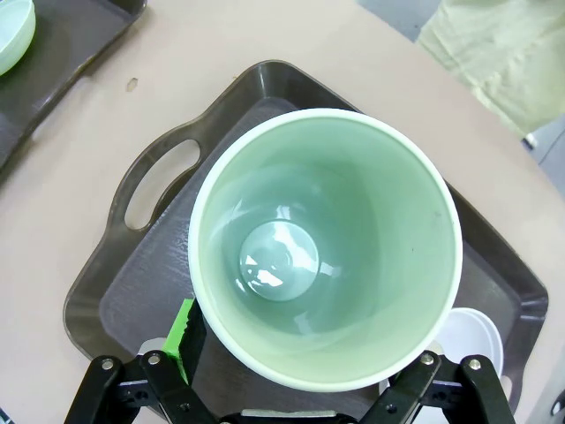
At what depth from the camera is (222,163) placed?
91 mm

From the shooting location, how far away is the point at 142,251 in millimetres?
235

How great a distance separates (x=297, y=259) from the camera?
0.732 feet

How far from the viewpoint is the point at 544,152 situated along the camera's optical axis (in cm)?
136.4

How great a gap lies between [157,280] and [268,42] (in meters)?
0.24

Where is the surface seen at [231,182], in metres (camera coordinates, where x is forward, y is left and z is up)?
(0.108, 0.018, 0.012)

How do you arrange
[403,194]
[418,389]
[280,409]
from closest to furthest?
[418,389], [403,194], [280,409]

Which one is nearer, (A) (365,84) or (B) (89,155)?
(B) (89,155)

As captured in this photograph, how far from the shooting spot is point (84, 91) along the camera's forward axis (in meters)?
0.25

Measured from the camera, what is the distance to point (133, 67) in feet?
0.86

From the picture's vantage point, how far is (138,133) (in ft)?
0.83

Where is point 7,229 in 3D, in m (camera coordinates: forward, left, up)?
(0.224, 0.263, -0.010)

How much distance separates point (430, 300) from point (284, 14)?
12.34 inches

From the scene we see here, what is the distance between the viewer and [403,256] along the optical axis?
0.13 m

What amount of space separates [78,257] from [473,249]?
360 millimetres

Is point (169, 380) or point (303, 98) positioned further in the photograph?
point (303, 98)

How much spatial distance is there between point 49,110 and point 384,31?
36.1 cm

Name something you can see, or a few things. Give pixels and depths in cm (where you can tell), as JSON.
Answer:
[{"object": "mint green cup", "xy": [327, 247]}, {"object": "pale bowl", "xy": [470, 340], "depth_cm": 22.8}]
